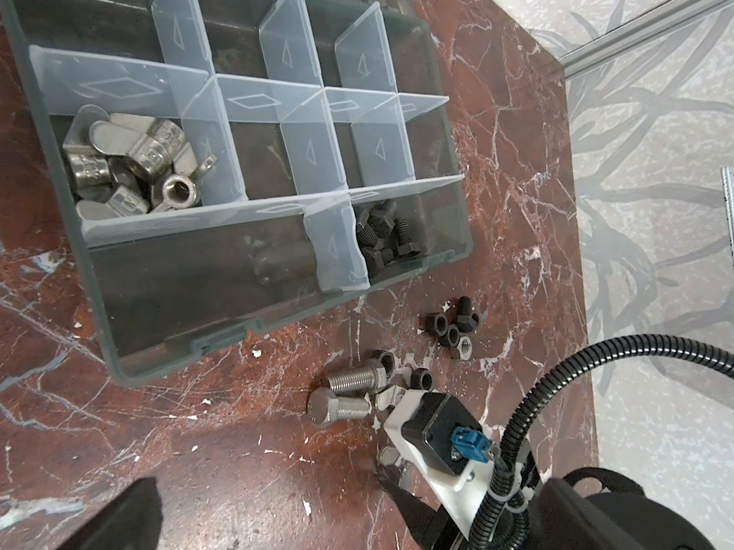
Prompt: The case at (x=168, y=303) sideways from the fingers: how far? [millimetres]
Response: left by 107

Prompt: Tell me how the hand must move, in its own frame, to be at the sorted wing nuts at (x=128, y=158). [millimetres]
Response: left by 116; up by 56; forward by 145

Prompt: Forward distance along the gripper's pointing direction, fingertips to the case at (x=168, y=303)? [millimetres]
Response: 134

